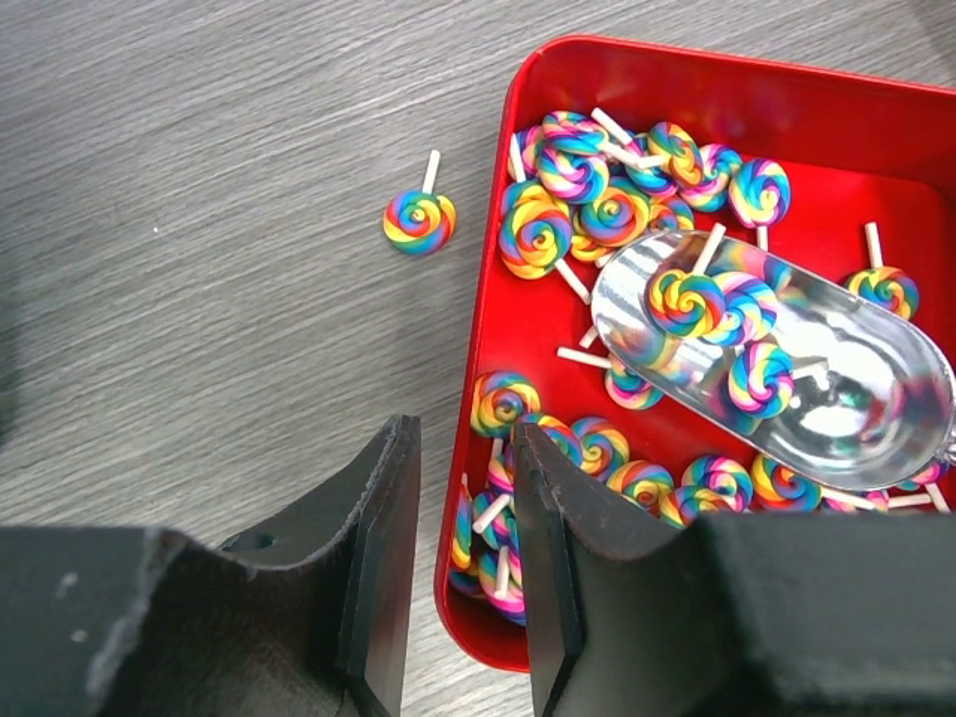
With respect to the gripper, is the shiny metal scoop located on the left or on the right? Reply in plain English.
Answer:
I'd say right.
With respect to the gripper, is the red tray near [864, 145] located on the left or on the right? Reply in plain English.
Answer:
I'd say right.
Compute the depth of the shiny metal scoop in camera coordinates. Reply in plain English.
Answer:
About 18.5 cm.
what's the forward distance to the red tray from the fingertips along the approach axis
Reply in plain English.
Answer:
The red tray: 11.0 cm.
